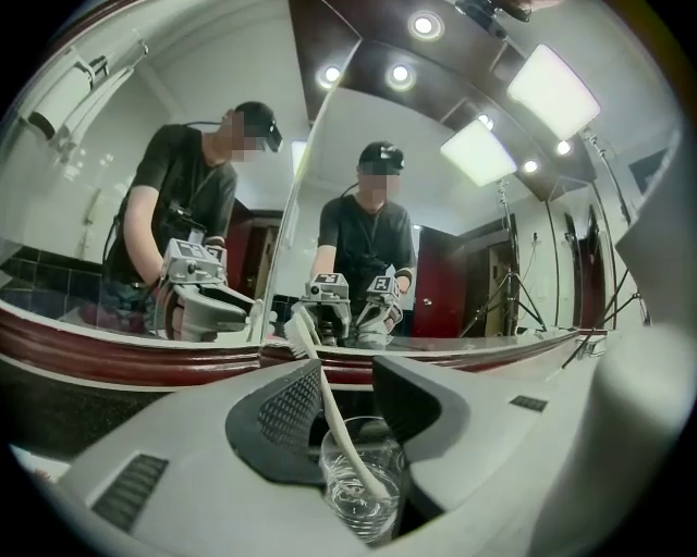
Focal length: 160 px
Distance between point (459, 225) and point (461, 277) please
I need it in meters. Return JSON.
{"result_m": 0.72}

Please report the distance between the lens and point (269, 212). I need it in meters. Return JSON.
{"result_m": 2.08}

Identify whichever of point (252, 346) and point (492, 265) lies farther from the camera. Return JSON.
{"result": "point (492, 265)"}

